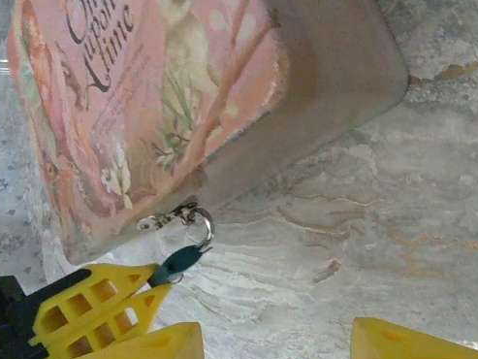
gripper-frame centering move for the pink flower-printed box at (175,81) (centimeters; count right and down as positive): -3.7, -5.0
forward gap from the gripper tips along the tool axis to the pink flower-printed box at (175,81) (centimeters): 7.7
